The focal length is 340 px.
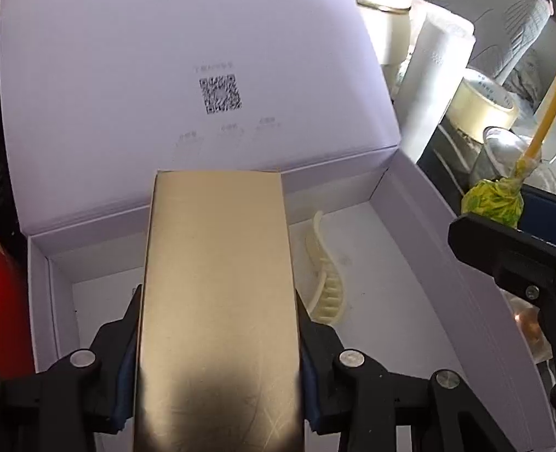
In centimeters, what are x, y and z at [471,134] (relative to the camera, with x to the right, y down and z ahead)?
(22.9, -9.9, 33.4)

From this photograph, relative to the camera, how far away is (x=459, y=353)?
18.7 centimetres

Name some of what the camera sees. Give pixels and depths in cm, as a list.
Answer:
- open lilac box [426, 258]: 20.4 cm

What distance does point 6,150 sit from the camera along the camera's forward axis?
0.117 meters

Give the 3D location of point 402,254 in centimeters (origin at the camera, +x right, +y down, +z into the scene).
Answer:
(8.7, 2.0, 22.4)

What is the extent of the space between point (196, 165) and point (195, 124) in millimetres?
20

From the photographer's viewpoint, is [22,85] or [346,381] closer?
[346,381]

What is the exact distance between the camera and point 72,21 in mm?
124

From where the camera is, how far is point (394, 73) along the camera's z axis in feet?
0.781

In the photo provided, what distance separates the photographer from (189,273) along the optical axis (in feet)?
0.303

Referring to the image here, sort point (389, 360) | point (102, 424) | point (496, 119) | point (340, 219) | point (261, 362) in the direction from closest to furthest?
point (102, 424) < point (261, 362) < point (389, 360) < point (340, 219) < point (496, 119)

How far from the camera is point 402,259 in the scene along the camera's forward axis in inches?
8.72

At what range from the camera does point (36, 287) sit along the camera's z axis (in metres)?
0.117

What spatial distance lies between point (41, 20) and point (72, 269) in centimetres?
13.9

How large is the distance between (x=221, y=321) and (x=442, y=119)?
1.180ft

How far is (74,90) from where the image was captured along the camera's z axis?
12.8 centimetres

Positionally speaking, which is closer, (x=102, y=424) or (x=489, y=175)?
(x=102, y=424)

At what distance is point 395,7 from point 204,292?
23.6cm
